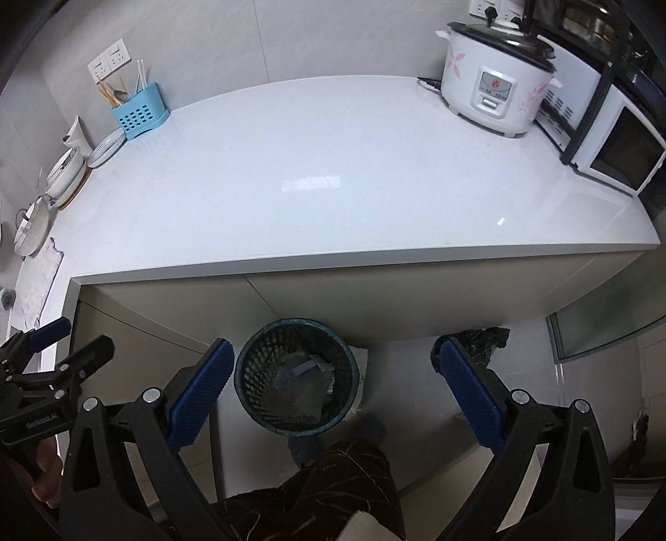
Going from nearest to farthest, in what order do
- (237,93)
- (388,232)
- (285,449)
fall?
(388,232) < (237,93) < (285,449)

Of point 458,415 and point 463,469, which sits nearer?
point 463,469

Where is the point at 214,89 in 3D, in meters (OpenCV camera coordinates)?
(-0.348, -0.508, 0.520)

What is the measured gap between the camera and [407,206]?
325 millimetres

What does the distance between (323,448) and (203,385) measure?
1040 millimetres

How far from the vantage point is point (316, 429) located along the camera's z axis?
1.562 feet

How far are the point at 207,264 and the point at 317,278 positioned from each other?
0.170 m

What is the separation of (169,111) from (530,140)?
99.1 centimetres

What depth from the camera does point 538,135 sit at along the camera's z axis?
1.428ft

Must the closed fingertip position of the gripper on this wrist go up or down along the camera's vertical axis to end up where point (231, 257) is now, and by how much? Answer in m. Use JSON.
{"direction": "up", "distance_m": 0.054}

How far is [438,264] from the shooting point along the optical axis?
1.244 ft

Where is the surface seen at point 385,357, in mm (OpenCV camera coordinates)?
(192, 362, 1030)

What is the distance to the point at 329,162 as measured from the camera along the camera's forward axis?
14.51 inches

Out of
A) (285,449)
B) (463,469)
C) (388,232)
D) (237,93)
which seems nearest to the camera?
(388,232)

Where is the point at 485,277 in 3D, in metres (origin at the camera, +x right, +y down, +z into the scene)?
(0.281, 0.012, 0.439)

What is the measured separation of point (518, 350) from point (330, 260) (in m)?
1.177

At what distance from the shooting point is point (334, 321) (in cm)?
64.6

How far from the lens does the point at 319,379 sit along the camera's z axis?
68.8cm

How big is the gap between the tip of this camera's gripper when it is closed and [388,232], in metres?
0.206

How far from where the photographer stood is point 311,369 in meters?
0.701

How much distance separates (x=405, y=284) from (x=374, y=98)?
16.06 inches

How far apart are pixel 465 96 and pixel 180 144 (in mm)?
611

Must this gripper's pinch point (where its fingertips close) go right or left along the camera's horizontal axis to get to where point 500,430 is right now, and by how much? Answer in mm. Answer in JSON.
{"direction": "right", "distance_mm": 47}

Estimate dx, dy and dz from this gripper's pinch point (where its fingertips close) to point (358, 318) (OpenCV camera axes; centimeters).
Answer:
(4.5, 8.2, 50.5)

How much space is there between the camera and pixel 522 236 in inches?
11.83

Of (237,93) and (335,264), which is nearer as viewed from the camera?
(335,264)

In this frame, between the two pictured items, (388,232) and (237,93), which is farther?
(237,93)
